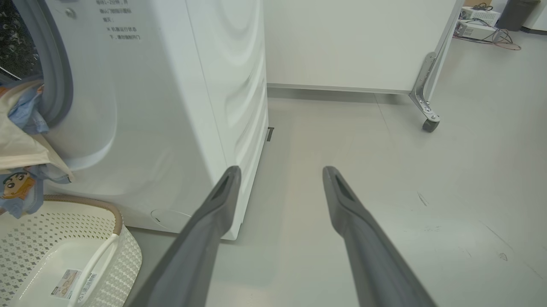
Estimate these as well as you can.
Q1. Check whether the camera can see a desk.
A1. No.

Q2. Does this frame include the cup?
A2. No.

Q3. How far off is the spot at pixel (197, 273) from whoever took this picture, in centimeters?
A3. 6.3

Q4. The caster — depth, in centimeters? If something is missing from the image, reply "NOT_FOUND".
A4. 76.2

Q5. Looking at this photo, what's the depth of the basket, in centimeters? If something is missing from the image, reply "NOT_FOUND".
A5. 46.1

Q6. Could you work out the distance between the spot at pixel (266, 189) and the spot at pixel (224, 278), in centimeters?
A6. 25.4

